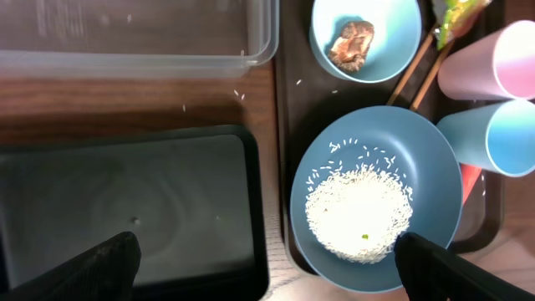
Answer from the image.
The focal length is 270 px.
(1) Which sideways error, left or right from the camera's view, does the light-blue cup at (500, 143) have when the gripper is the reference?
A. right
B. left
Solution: A.
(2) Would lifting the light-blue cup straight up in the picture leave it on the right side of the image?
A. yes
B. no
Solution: A.
